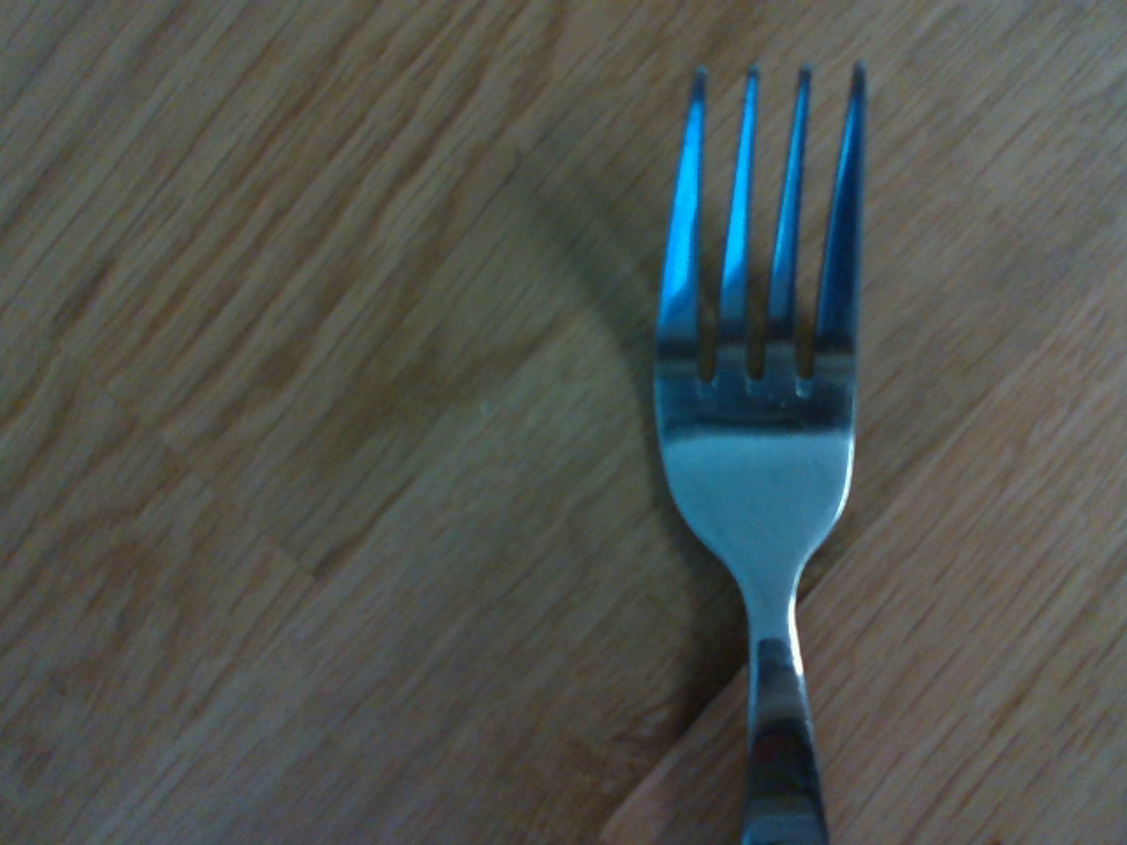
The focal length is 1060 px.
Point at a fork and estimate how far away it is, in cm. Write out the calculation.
Location: (758, 449)
Endpoints: (661, 448), (851, 456)
Span in the image = √((851 - 661)² + (456 - 448)²) = 190 px
Real span ≈ 2.5 cm
Depth = focal length · real span / span in the image = 1060 · 2.5 / 190 = 13.9 cm
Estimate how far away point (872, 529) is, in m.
0.15
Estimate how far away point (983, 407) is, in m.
0.15
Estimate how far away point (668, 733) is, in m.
0.14
